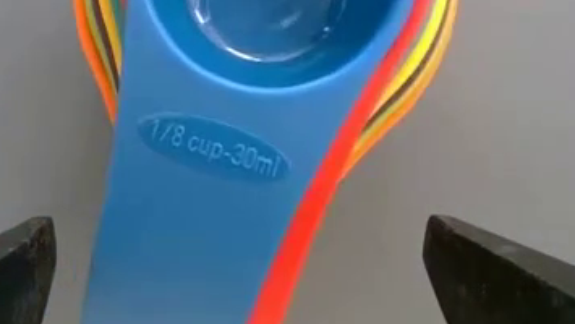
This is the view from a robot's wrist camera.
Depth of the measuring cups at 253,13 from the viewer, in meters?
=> 0.115
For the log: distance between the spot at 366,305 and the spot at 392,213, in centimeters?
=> 3.1
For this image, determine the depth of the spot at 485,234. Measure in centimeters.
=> 10.1
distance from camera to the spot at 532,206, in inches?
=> 7.1
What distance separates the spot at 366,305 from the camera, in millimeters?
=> 176
